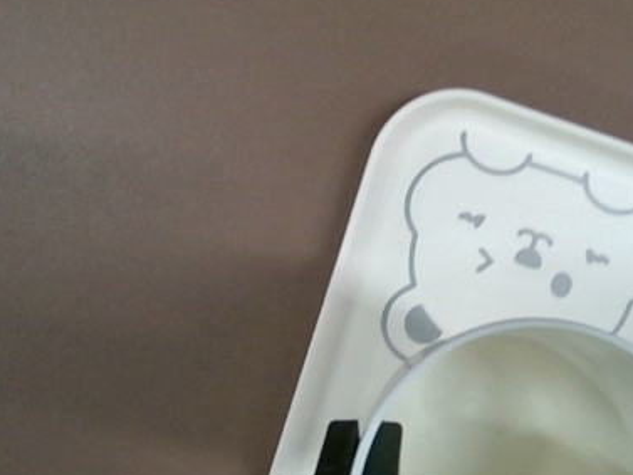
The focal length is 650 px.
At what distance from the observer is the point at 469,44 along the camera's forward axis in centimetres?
24.3

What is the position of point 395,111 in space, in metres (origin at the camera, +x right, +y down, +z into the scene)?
(0.030, -0.048, 0.245)

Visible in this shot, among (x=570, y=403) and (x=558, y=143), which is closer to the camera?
(x=570, y=403)

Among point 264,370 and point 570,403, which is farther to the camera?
point 264,370

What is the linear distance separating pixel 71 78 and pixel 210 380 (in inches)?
4.86

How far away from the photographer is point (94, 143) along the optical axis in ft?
0.830

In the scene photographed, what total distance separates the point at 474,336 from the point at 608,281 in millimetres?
111

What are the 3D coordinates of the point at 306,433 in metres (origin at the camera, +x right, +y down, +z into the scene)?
(-0.003, 0.074, 0.246)

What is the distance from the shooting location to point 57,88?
0.831ft

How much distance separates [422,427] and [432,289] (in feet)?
0.180

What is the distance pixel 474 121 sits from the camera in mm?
239

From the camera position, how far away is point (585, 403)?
181 millimetres

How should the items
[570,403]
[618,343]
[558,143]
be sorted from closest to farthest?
[618,343], [570,403], [558,143]

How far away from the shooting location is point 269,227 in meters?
0.250

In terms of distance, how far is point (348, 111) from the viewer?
0.246 metres

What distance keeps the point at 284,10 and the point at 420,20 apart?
5.1 centimetres

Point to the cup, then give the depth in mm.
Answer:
(549, 464), 191 mm

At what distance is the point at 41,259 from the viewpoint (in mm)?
255
